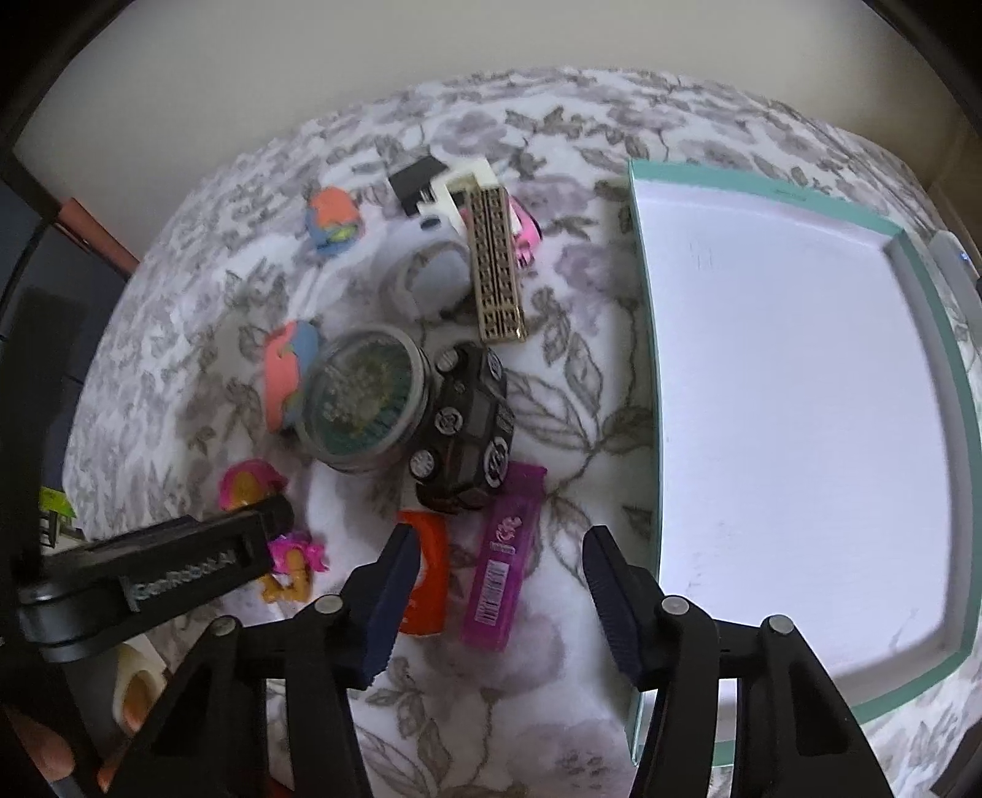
Seen through the front of a slide of this image, which side holds the tray located at 820,455, right or left?
Right.
Which side of the tray located at 820,455 do I nudge, right or left, so it ends up closer to the middle of the image?
Right.
